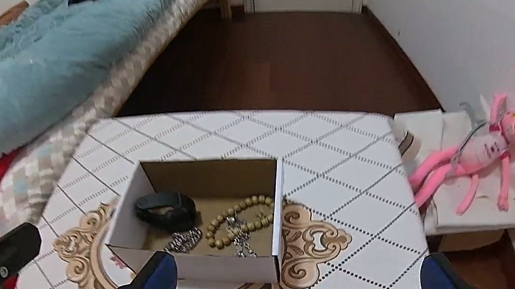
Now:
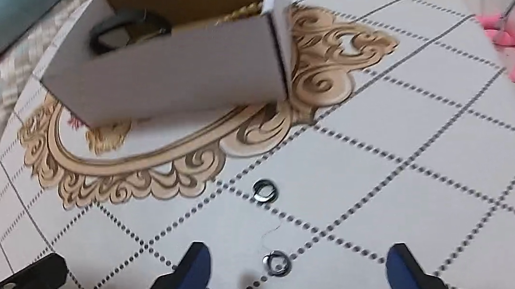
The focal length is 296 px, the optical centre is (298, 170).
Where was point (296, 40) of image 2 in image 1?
[284, 234]
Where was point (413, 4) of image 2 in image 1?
[368, 198]
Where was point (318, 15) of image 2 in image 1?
[300, 211]
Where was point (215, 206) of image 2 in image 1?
out of view
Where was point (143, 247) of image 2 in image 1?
out of view
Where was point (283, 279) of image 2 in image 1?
out of view
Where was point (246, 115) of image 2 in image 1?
out of view
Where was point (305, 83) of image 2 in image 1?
[289, 271]
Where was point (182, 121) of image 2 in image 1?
[210, 286]
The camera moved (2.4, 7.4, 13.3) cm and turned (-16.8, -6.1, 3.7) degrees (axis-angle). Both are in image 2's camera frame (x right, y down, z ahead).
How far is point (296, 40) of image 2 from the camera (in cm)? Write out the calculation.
Same point in image 1: (284, 234)
Lens distortion: too large to triangulate
Depth by eye ≈ 21.5 cm
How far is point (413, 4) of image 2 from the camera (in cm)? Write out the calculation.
Same point in image 1: (368, 198)
Lens distortion: too large to triangulate
Depth by eye ≈ 22.4 cm
